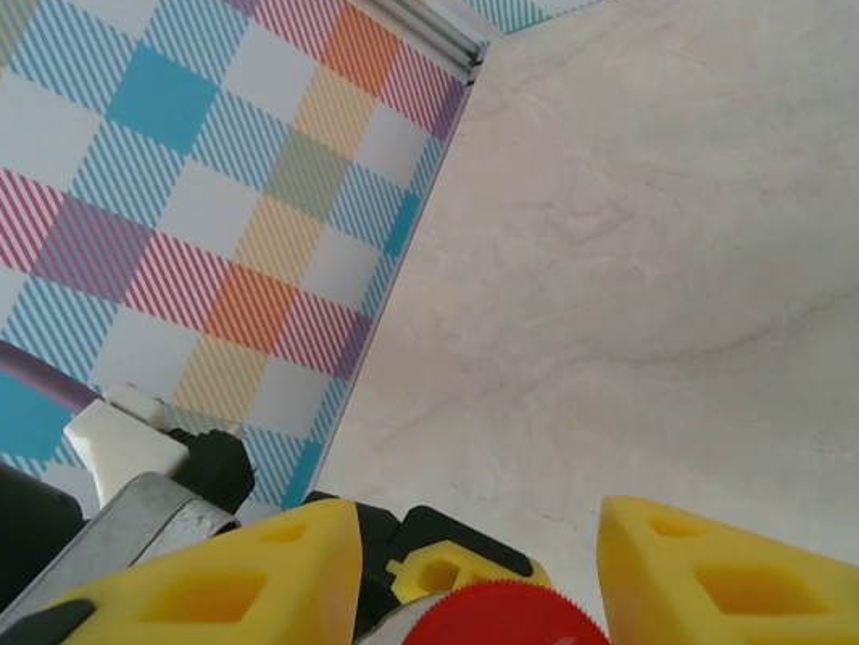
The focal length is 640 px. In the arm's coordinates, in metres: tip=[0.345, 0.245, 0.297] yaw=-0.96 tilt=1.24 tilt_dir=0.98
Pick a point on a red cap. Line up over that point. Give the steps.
Red cap: at (505, 642)
Where the gripper would land: right of the picture
Offset right in the picture ≈ 0.011 m, ignoring height (the point only appears left of the landing spot because of the viewpoint)
Offset up in the picture ≈ -0.016 m
Picture right, in the arm's axes = (cos(yaw), sin(yaw)) = (cos(-0.96), sin(-0.96)) = (0.574, -0.819)
Picture up, in the arm's axes = (-sin(yaw), cos(yaw)) = (0.819, 0.574)
Move = offset right × picture right + offset up × picture up = 0.011 × (0.574, -0.819) + (-0.016) × (0.819, 0.574) = (-0.007, -0.018) m
New position = tip + move = (0.345, 0.245) + (-0.007, -0.018) = (0.338, 0.227) m
Length of the move = √((-0.007)² + (-0.018)²) = 0.019 m
Lined up before moving (within 0.02 m)? 0.019 < 0.02, so yes
